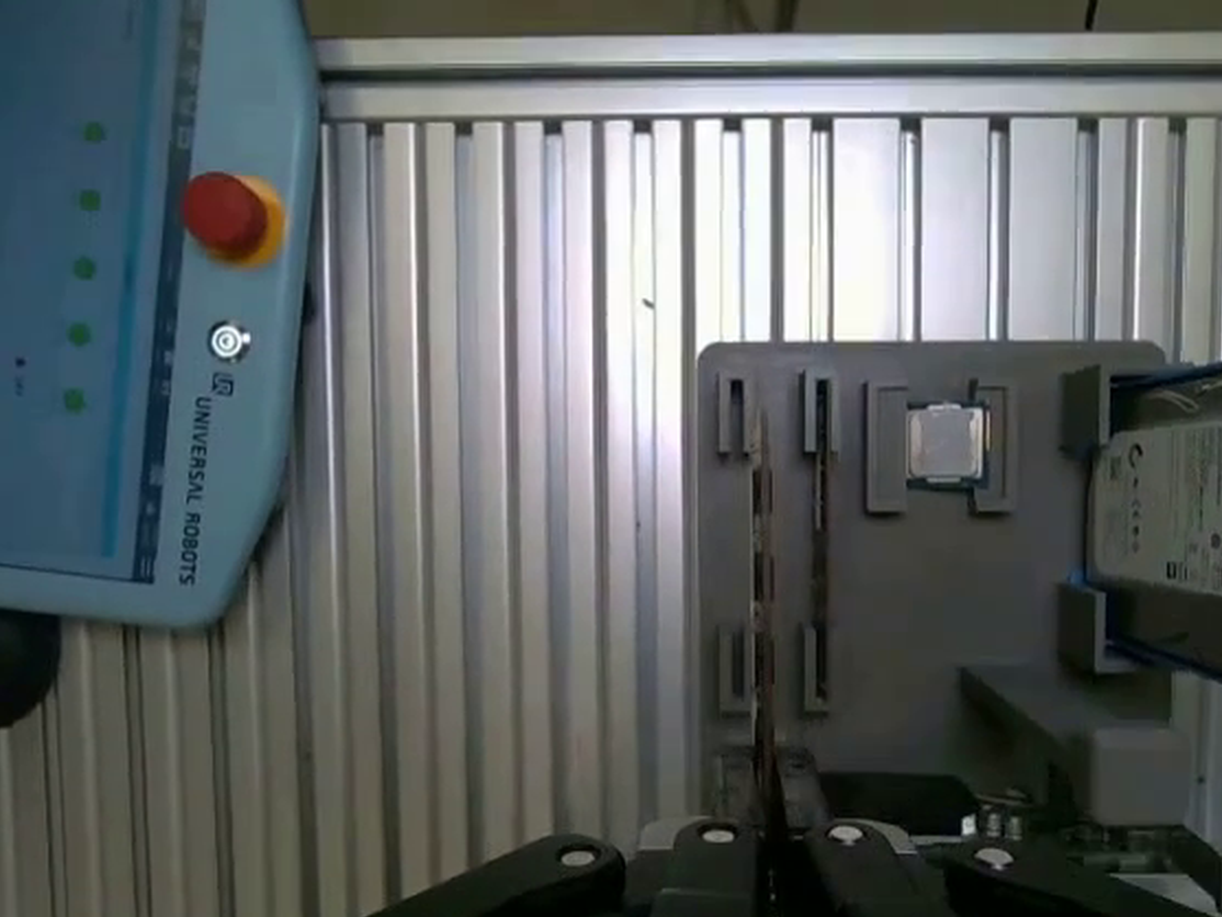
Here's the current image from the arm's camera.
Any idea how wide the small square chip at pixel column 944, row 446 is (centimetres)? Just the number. 3.2
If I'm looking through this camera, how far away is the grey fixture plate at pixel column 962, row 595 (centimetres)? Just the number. 38.6
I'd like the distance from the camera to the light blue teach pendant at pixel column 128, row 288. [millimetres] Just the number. 358
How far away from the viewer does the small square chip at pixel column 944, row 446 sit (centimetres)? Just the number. 37.4
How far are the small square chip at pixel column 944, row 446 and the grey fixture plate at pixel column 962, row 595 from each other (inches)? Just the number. 2.6
